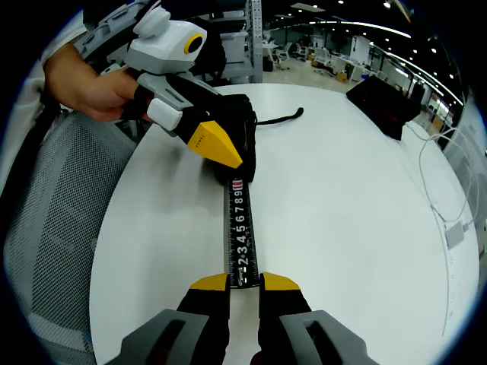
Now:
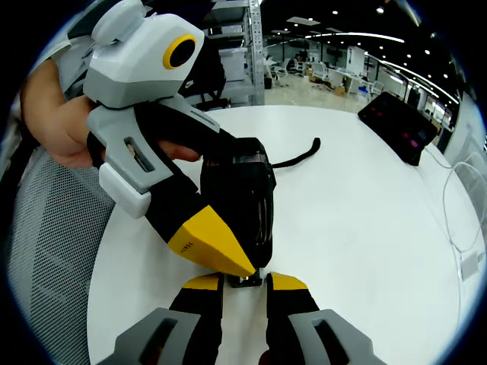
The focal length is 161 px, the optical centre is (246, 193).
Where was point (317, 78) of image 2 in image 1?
[319, 63]
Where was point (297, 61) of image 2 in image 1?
[300, 45]
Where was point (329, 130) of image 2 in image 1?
[316, 105]
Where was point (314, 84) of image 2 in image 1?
[316, 69]
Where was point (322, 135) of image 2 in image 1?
[307, 107]
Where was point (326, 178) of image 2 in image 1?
[305, 136]
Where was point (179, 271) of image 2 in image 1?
[184, 195]
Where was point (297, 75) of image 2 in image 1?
[299, 59]
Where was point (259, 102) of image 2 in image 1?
[257, 82]
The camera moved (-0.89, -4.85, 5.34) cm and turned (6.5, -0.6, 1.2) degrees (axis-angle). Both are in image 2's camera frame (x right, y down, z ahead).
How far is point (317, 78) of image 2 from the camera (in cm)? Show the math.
Same point in image 1: (319, 63)
Lens distortion: too large to triangulate
Depth by eye ~ 306.1 cm
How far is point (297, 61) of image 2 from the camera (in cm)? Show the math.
Same point in image 1: (300, 45)
Lens distortion: too large to triangulate
Depth by eye ~ 360.5 cm
